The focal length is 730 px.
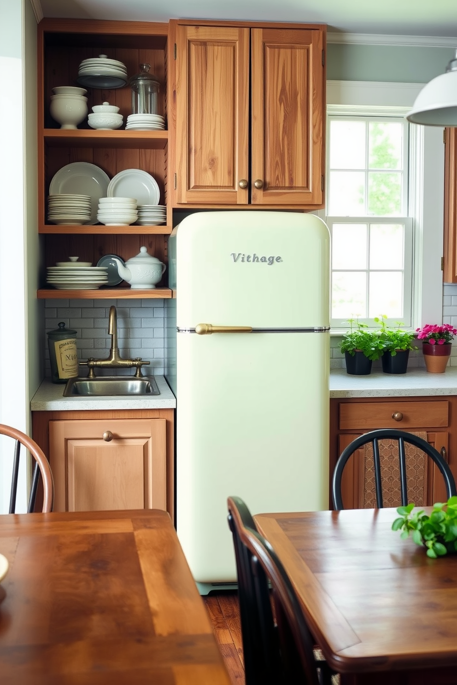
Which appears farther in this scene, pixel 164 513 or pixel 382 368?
pixel 382 368

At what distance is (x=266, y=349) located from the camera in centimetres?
287

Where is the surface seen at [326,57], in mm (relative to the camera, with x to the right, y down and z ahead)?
(467, -1362, 3467)

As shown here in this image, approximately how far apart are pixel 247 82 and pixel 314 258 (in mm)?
948

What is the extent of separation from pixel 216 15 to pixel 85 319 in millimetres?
1551

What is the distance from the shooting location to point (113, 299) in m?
3.69

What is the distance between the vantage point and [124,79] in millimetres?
3363

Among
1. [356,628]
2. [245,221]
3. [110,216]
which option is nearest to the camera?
[356,628]

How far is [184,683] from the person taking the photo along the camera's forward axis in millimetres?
1003

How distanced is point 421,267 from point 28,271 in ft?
6.57

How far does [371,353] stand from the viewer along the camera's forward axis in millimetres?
3479

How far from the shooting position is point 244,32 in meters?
3.25

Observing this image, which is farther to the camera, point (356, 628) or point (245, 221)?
point (245, 221)

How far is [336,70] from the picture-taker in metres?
3.62

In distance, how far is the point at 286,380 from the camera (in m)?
2.90

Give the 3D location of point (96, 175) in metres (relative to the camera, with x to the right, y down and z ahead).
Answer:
(-0.64, -0.82, 3.56)

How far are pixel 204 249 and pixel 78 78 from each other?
3.87 ft

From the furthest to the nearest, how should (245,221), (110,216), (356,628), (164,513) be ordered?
(110,216) → (245,221) → (164,513) → (356,628)

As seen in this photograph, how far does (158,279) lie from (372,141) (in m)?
1.36

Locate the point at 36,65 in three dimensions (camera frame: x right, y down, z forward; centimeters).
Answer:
(-84, -122, 319)

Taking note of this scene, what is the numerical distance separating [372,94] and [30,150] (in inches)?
68.2

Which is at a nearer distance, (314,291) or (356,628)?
(356,628)

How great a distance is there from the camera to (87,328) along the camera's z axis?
3656 millimetres
